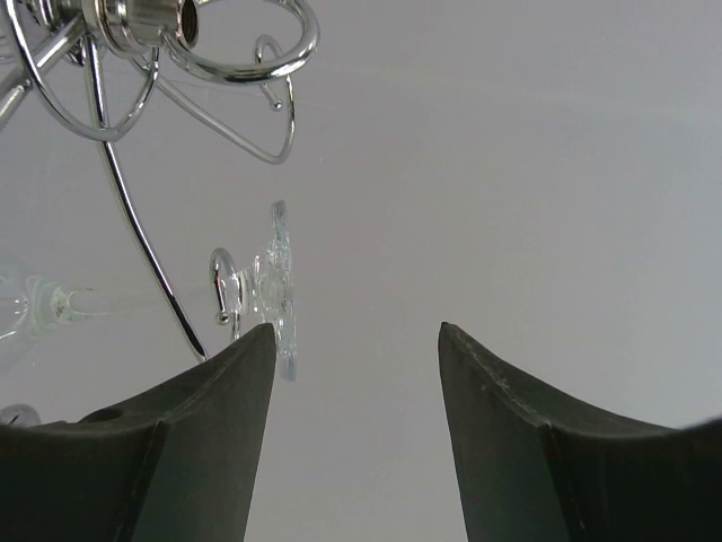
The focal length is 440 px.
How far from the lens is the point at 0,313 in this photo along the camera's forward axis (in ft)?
1.173

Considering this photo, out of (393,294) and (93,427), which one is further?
(393,294)

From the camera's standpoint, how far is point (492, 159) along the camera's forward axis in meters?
0.363

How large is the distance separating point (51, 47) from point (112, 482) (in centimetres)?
8.9

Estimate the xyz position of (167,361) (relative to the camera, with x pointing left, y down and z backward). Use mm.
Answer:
(156, 69, -355)

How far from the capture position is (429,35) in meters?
0.365

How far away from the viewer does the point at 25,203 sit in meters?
0.360

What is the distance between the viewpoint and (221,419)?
0.091m

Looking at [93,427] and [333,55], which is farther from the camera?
[333,55]

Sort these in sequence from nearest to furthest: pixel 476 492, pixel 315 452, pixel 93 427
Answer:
pixel 93 427 < pixel 476 492 < pixel 315 452

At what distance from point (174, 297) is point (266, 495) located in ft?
0.571

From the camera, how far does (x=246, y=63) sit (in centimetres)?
36.4

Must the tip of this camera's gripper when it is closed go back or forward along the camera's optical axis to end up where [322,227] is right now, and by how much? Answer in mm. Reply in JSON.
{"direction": "forward", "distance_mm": 210}

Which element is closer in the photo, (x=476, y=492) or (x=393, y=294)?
(x=476, y=492)

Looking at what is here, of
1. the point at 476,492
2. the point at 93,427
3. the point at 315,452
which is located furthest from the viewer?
the point at 315,452

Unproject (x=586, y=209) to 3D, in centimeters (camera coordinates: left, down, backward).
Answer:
(-18.5, -5.5, -36.2)

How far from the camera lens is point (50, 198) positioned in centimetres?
36.0

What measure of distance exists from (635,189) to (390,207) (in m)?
0.204

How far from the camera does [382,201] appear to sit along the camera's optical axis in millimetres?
360

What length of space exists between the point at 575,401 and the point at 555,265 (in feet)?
0.991

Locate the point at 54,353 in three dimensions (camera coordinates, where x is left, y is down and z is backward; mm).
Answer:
(249, 63, -356)

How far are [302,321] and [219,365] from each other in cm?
25.3

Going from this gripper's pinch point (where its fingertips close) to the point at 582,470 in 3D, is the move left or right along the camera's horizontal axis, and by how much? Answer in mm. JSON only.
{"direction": "right", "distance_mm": 28}

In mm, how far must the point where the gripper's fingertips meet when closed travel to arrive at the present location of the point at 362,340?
208

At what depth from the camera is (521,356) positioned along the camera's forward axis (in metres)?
0.357

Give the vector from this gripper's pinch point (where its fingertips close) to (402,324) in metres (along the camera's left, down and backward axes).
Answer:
(-0.034, 0.020, -0.207)

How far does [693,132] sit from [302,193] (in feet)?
1.071
